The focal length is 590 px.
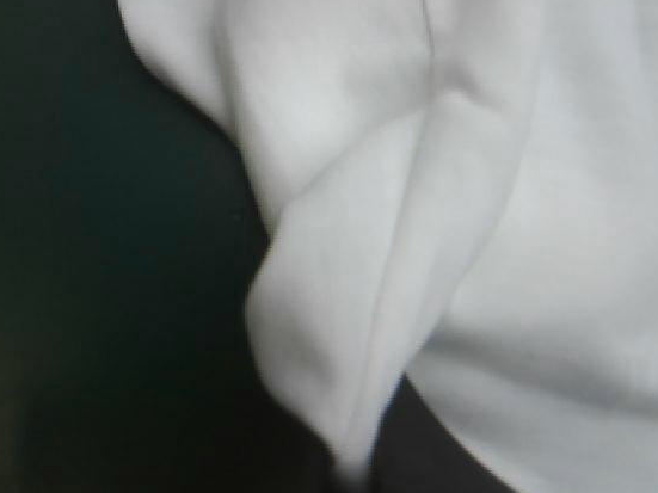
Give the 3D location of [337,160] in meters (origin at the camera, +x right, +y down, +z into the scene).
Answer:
(0.002, -0.017, 0.116)

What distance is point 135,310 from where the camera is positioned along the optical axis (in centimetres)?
11.8

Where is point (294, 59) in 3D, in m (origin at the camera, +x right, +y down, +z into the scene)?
(-0.007, -0.038, 0.118)

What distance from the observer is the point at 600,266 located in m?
0.12

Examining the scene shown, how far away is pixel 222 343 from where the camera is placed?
0.12 metres

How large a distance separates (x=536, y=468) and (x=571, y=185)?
6.1 cm

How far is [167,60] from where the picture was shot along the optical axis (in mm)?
116

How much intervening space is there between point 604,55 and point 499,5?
0.03m

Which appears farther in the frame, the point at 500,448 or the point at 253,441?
the point at 500,448

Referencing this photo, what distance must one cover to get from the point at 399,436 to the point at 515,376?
52mm

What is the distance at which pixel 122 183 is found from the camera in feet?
0.38

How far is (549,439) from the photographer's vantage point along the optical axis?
12.7cm

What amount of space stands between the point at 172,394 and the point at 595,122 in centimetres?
10.6

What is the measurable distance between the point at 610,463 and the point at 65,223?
124 millimetres

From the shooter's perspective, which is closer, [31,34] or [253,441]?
[253,441]

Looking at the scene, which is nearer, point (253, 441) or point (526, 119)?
point (253, 441)

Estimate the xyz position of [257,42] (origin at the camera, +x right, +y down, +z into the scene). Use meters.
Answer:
(-0.014, -0.040, 0.116)

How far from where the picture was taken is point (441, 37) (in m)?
0.12

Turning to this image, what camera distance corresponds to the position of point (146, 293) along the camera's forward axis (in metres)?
0.12

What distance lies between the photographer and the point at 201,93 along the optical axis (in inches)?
4.61

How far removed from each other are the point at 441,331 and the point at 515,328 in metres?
0.01
